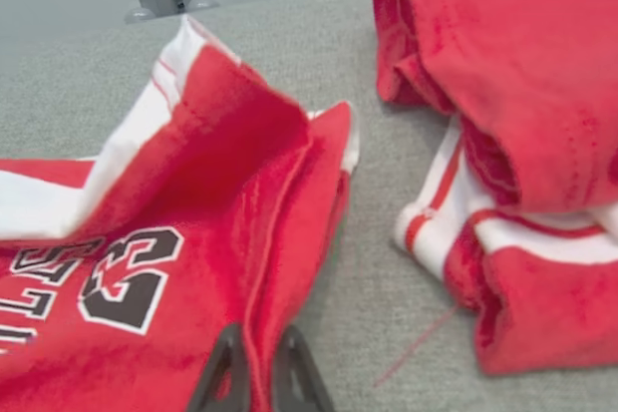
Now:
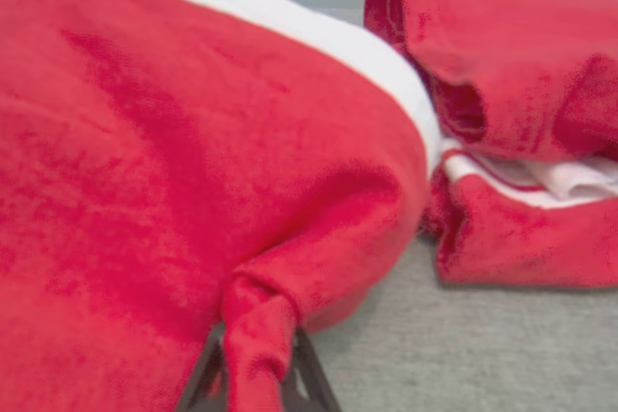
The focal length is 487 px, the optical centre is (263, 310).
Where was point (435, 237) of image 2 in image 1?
[471, 314]
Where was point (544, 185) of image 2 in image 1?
[602, 225]
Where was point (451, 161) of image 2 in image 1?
[482, 225]
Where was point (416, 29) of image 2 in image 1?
[431, 37]
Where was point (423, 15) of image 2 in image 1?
[437, 18]
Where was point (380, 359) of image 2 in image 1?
out of view
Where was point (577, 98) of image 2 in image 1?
out of view
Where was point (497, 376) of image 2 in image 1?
out of view
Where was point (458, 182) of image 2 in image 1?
[493, 255]
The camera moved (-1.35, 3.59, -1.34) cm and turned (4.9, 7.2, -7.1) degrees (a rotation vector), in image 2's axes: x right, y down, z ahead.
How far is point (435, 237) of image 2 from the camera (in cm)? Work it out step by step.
Match in image 1: (471, 314)
Lens distortion: small
Without the rotation = (471, 314) rotated by (-4.9, -7.2, 7.1) degrees = (399, 376)
Disparity in y = 376 - 237 = 139 px
Pixels from centre = 376 - 310 = 66 px
Depth = (focal length * move down - pixels from centre * move ahead) / disparity = (487 * 3.59 - 66 * (-1.34)) / 139 = (1748.33 - (-88.44)) / 139 = 1836.77 / 139 = 13.2 cm
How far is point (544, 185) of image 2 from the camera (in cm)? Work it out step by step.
Match in image 1: (602, 225)
Lens distortion: too large to triangulate
Estimated depth ~ 13.6 cm
